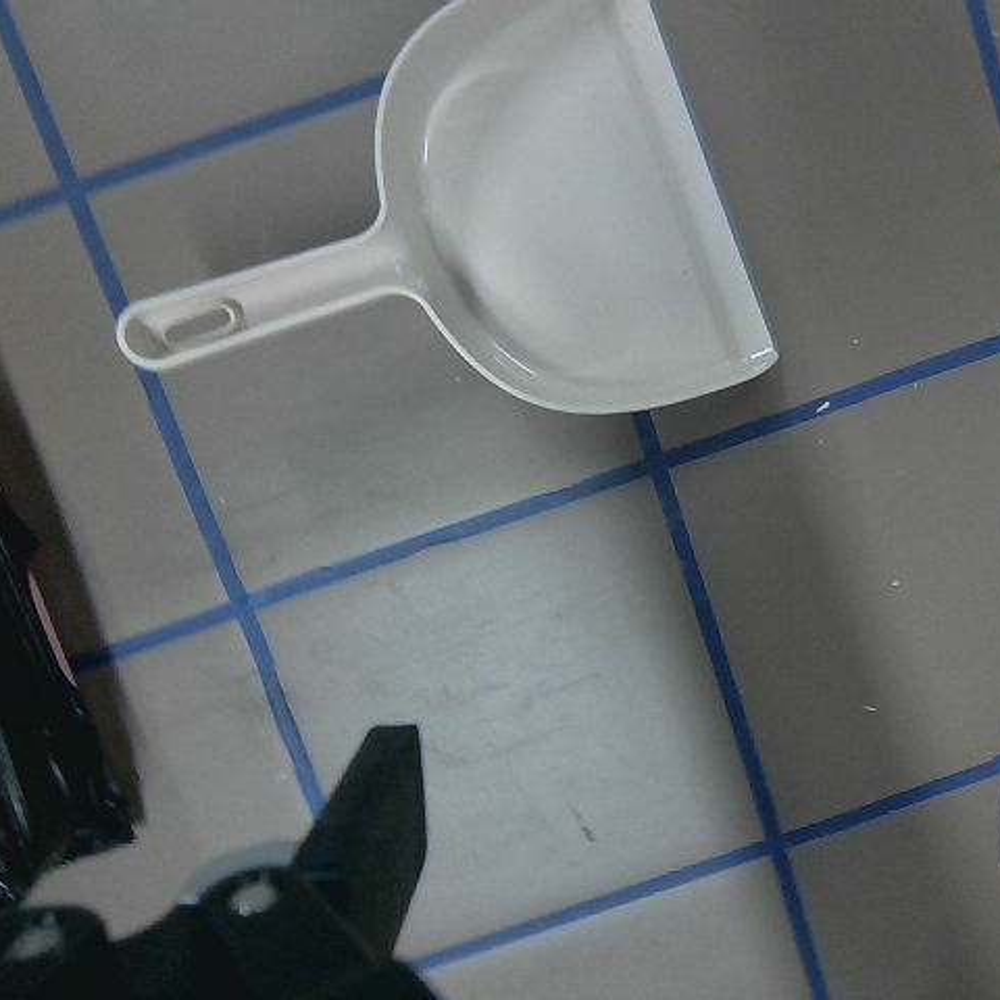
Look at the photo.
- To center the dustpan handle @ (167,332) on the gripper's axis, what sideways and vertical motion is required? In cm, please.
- left: 22.7 centimeters, then up: 5.4 centimeters
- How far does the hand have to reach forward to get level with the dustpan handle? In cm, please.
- approx. 27.9 centimeters
